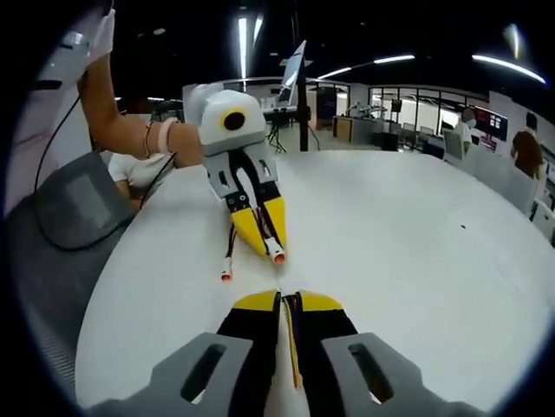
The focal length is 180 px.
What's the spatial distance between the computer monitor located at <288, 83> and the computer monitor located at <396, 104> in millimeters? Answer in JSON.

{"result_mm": 4603}

